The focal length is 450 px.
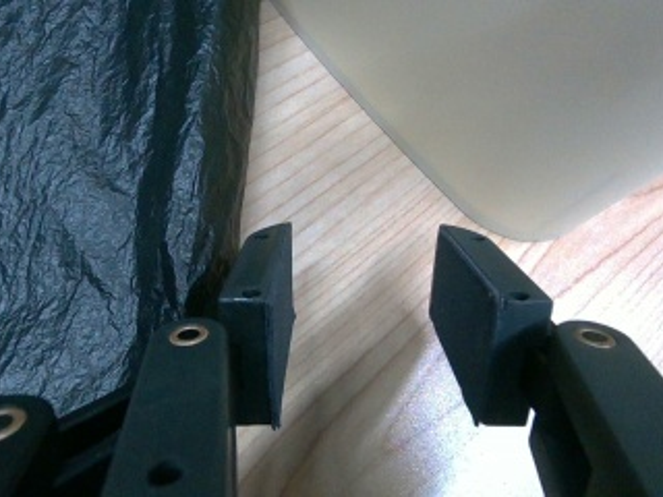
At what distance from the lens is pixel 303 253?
11.7 centimetres

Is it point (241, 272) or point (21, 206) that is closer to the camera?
point (241, 272)

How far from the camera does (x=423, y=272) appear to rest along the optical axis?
4.75 inches

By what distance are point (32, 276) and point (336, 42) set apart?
10.3cm

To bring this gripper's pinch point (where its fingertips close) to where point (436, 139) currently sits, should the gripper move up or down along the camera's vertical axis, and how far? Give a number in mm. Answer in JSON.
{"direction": "up", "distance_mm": 36}

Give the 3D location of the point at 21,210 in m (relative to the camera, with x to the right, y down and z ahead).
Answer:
(-0.076, -0.009, 0.108)

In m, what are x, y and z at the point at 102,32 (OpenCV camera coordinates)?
(-0.065, -0.062, 0.125)

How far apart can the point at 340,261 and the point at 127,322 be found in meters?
0.05

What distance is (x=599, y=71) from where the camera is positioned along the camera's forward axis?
0.08m

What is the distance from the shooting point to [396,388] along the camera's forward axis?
107 millimetres

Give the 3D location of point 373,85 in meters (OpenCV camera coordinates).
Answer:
(0.012, -0.047, 0.129)

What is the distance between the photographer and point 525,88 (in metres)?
0.09

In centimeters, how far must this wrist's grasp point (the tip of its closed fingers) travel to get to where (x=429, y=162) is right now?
4.0

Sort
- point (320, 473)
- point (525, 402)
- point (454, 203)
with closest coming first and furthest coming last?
1. point (525, 402)
2. point (320, 473)
3. point (454, 203)

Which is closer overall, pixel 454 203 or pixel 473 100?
pixel 473 100

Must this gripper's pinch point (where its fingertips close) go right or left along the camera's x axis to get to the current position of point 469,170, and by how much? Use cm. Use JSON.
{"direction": "right", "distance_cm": 2.8}

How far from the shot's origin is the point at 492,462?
103 millimetres

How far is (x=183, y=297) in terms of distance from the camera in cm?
9.8

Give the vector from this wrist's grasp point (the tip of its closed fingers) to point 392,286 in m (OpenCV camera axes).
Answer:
(0.008, 0.003, 0.005)

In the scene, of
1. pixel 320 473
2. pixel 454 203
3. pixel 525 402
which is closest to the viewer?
pixel 525 402

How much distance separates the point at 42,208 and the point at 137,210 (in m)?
0.02

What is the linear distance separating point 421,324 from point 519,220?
3.9cm

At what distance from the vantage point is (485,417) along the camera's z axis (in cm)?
7.7

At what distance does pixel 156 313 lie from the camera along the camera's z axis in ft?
0.33

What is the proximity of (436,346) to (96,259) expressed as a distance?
86mm

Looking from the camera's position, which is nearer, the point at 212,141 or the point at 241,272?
the point at 241,272

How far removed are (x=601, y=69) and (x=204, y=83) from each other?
8.8cm
